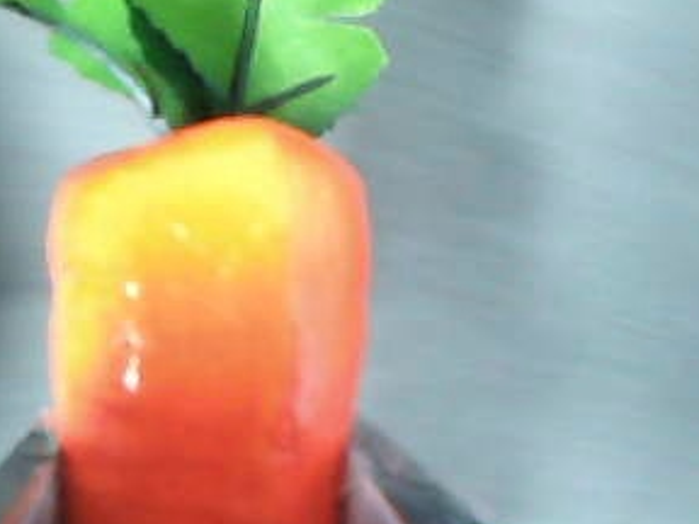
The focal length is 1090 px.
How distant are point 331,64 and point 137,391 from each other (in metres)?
0.042

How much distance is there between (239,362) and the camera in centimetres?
10.6

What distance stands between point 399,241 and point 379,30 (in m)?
0.038

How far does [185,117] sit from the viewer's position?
0.117m

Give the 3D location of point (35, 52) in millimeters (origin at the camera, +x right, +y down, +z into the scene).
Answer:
(-59, -40, 201)

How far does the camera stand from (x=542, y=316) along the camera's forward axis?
190mm

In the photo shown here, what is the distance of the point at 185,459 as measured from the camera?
0.106 meters

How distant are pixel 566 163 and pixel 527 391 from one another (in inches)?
1.55

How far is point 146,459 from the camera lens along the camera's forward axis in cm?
10.6

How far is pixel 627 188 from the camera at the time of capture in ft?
0.629

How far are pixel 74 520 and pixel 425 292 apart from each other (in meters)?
0.094

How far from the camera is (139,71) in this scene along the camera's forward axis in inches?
4.50

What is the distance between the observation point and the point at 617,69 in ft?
0.637

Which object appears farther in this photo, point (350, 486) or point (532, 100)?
point (532, 100)

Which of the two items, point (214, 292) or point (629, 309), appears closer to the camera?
point (214, 292)

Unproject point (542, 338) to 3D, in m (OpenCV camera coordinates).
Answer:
(0.032, 0.013, 0.189)

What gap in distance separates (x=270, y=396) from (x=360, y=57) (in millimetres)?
40

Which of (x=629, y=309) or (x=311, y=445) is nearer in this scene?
(x=311, y=445)

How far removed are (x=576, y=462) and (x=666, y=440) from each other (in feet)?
0.048

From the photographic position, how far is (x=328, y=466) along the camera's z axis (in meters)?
0.112

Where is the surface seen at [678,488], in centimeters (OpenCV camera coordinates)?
(5.2, 3.6, 18.6)
